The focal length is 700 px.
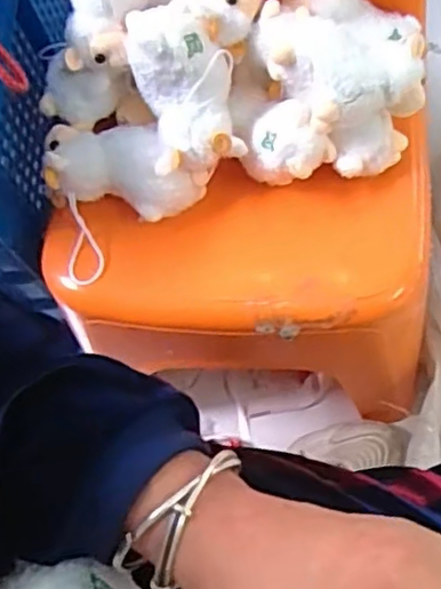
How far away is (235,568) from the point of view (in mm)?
283

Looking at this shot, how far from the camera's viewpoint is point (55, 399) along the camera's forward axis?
0.334m

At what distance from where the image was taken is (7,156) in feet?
2.091

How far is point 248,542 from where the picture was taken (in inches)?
11.32

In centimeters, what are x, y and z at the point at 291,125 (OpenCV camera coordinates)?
(5.9, -13.8, 55.4)

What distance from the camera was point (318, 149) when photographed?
1.841ft

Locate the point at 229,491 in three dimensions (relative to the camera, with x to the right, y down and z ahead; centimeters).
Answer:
(0.5, 8.4, 31.1)

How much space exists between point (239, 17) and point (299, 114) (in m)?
0.090

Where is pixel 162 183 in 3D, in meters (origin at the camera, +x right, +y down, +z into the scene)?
(-0.045, -0.090, 0.566)

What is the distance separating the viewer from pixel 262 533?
289 mm

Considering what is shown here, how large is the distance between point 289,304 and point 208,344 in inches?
3.92

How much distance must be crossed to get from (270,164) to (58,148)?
16.9 centimetres

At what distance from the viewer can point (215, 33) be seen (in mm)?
536

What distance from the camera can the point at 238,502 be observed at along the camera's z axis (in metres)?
0.303

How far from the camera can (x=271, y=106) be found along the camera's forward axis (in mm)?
568
